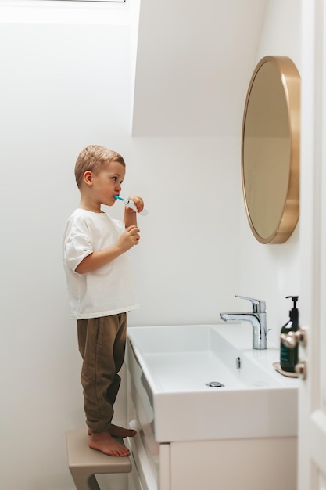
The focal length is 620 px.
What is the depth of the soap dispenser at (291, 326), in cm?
168.3
